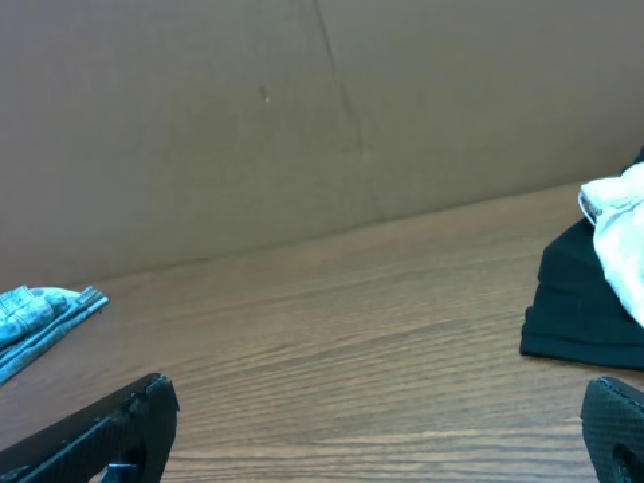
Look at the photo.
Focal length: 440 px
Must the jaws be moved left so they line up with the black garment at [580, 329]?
No.

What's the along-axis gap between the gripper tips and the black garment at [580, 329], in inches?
8.1 inches.

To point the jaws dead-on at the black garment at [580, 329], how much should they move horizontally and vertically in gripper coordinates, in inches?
Right by 6.1 inches; down by 5.2 inches.

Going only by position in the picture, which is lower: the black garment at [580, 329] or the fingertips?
The fingertips.

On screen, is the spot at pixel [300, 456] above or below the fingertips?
Below.

